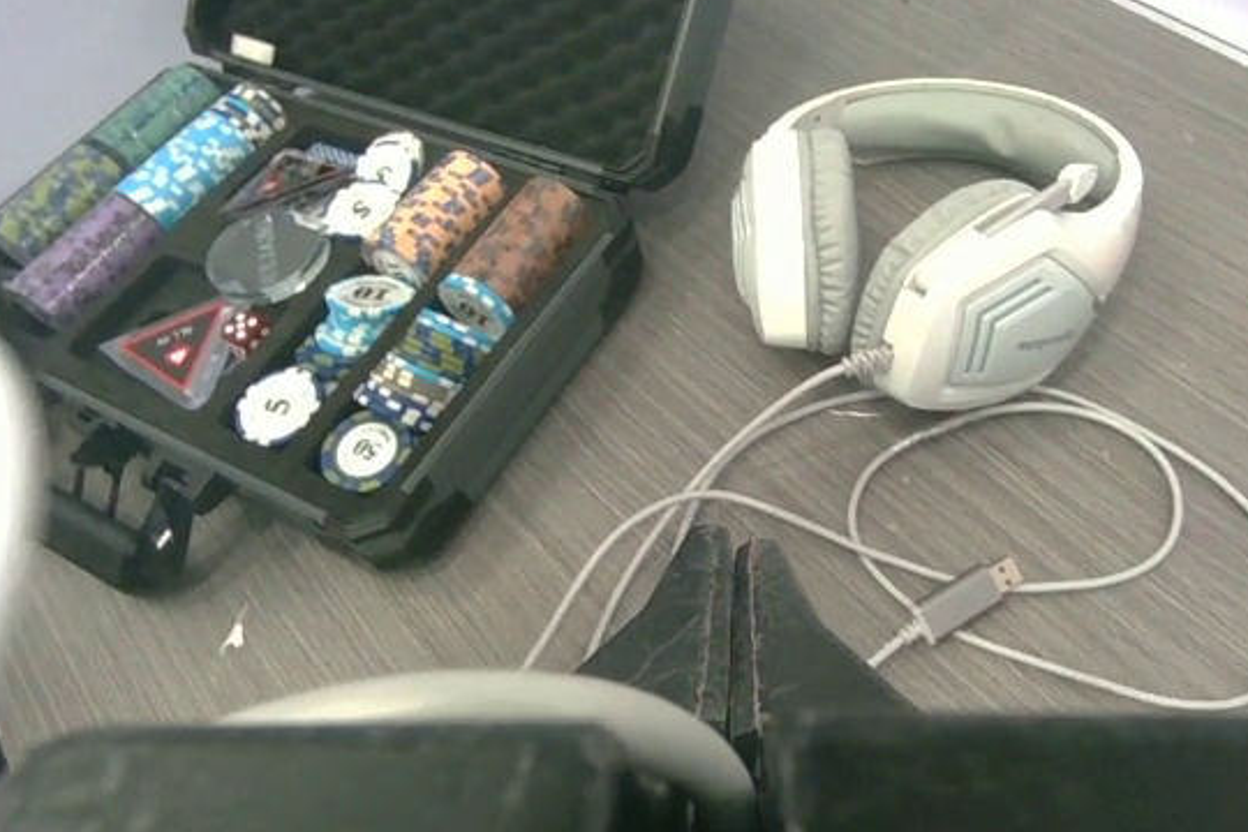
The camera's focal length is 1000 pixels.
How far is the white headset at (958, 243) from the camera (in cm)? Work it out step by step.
Real size ≈ 16.5 cm
Edges: (742, 171), (1108, 293)
Size in the image = √((1108 − 742)² + (293 − 171)²) = 386 px
Distance = focal length × real size / size in the image = 1000 × 16.5 / 386 = 42.7 cm
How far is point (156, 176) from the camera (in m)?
0.513
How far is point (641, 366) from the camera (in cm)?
49.6
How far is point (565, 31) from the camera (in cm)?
52.1
